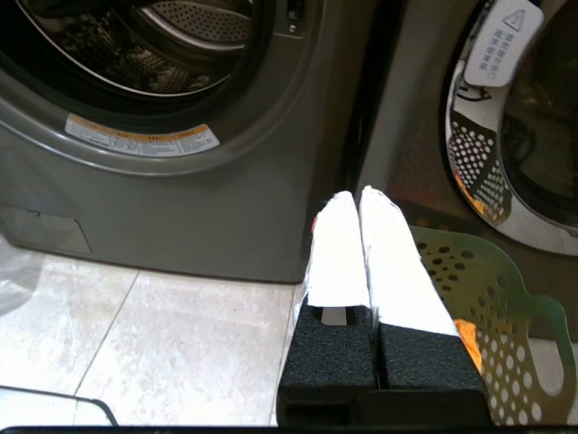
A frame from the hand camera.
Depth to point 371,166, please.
598 mm

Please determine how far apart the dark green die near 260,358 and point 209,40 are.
dark green die not visible

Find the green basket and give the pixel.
498,301

